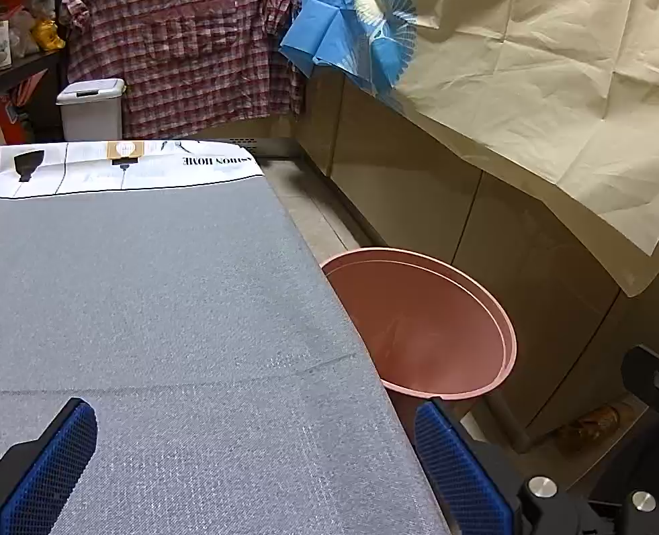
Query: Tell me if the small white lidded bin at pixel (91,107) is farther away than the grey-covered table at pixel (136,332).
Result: Yes.
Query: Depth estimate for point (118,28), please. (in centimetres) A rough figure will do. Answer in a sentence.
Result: Point (118,28) lies at roughly 103 cm from the camera.
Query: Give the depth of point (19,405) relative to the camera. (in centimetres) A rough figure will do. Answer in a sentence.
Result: From the viewpoint of this photo, point (19,405) is 21 cm away.
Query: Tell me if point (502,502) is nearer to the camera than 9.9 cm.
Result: Yes.
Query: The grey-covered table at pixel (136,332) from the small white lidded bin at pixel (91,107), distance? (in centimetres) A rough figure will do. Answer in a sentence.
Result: distance from the grey-covered table at pixel (136,332) to the small white lidded bin at pixel (91,107) is roughly 97 cm
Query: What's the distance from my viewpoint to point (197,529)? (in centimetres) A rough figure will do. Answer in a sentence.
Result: Measured from the camera, point (197,529) is 18 cm away.
